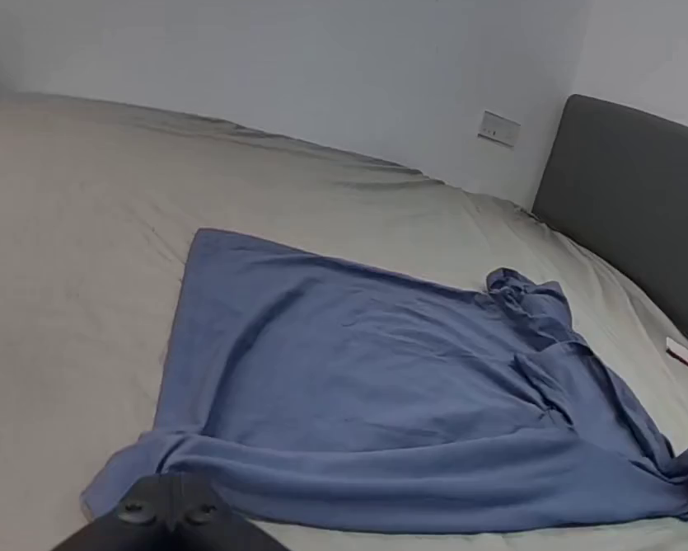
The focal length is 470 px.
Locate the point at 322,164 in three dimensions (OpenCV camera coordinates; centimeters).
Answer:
(-5.1, -30.3, 128.4)

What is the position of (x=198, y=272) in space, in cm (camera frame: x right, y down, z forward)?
(-16.4, -0.3, 51.2)

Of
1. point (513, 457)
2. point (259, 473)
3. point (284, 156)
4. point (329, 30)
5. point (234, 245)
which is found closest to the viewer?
point (259, 473)

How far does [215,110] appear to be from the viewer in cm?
145.7

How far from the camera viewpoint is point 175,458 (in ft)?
0.863

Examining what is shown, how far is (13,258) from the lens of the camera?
40.4 cm

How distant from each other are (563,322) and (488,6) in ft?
4.331

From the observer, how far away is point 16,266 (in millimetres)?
392

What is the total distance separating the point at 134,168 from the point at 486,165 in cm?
138.8

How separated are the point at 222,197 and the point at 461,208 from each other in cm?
81.9

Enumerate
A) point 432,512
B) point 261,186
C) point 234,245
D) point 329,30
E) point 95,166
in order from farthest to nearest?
point 329,30 > point 261,186 > point 95,166 > point 234,245 > point 432,512

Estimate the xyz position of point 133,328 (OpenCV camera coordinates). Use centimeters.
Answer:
(-18.6, 4.9, 38.5)

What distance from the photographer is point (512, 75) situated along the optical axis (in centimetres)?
164.9

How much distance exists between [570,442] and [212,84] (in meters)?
1.411

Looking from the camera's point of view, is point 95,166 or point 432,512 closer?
point 432,512

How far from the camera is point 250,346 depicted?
0.426 meters

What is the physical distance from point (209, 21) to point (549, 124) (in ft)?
4.394

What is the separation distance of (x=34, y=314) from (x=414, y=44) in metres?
1.532

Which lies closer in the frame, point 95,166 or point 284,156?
point 95,166

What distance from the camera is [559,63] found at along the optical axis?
1.670m

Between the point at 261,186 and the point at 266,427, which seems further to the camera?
the point at 261,186

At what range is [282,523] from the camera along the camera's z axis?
27.5 cm

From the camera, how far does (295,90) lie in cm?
149.2
